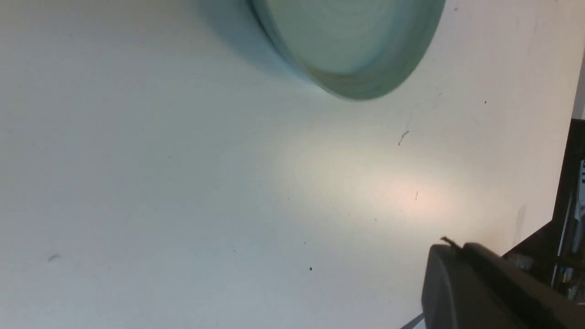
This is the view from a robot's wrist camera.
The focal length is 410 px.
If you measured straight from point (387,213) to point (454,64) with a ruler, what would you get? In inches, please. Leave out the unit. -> 5.8
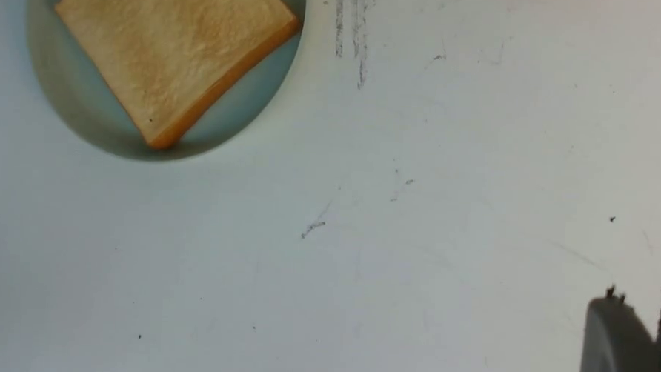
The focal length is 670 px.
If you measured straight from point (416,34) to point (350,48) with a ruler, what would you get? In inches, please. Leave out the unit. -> 1.6
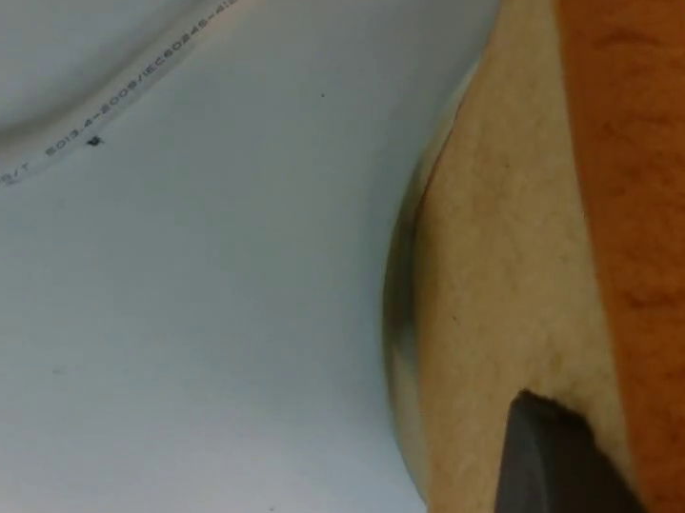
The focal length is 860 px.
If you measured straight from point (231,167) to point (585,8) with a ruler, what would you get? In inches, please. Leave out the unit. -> 5.0
